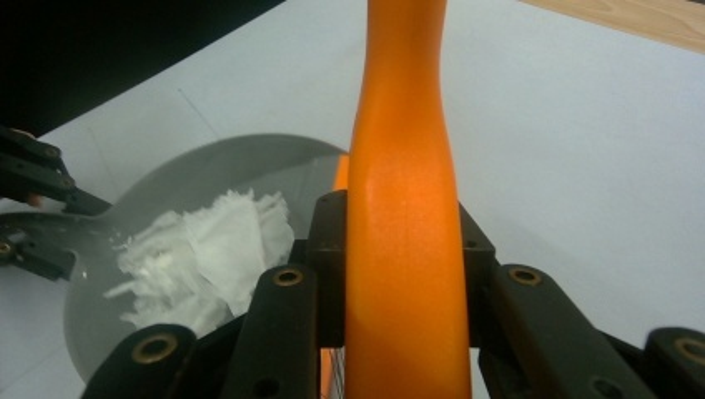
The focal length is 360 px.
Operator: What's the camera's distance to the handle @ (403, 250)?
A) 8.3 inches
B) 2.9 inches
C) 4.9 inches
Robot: B)
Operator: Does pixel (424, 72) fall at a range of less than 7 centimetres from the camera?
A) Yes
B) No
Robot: B)
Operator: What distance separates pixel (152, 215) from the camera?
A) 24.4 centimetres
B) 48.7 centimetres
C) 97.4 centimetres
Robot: A)
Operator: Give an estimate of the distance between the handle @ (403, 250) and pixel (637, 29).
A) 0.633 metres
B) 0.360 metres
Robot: B)
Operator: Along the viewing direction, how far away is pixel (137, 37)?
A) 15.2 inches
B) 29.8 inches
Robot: A)
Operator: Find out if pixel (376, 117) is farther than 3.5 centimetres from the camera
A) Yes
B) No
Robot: A)
